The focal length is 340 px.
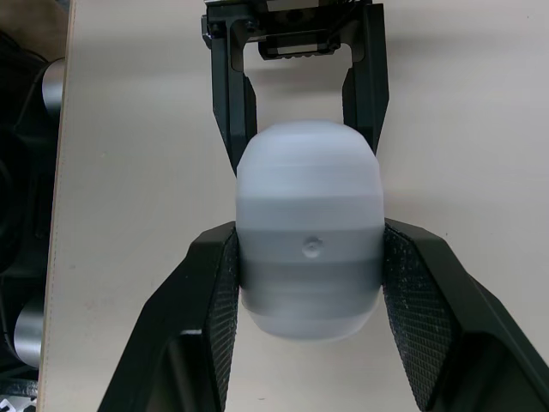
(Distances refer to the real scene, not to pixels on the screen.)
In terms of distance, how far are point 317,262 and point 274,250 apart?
1.1cm

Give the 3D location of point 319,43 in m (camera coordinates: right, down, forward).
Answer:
(0.021, -0.078, 0.159)

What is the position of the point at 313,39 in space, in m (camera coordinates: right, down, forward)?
(0.018, -0.079, 0.157)

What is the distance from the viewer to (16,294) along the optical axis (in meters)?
0.311

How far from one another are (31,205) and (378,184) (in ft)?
1.032

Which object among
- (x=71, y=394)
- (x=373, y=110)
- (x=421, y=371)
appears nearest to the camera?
(x=421, y=371)

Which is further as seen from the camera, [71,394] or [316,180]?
[71,394]

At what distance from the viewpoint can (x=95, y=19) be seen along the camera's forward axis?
0.226 metres

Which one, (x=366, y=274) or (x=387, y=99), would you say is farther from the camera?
(x=387, y=99)

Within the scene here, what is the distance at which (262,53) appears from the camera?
16.8 centimetres

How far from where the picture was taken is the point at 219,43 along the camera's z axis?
0.473 feet

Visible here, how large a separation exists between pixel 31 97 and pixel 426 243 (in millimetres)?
389

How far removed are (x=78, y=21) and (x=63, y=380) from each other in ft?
0.776

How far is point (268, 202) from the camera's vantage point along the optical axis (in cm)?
8.5

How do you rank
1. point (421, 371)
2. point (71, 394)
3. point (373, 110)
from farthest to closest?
point (71, 394)
point (373, 110)
point (421, 371)

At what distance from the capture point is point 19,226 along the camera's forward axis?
11.08 inches

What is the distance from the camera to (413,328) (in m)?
0.071

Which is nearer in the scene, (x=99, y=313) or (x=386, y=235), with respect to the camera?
(x=386, y=235)

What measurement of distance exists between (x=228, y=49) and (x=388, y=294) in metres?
0.116

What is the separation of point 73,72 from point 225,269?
22.3cm

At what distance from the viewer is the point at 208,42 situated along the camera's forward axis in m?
0.149

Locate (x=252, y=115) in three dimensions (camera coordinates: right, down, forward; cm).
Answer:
(-1.0, -4.1, 15.0)

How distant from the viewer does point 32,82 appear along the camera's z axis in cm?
33.4
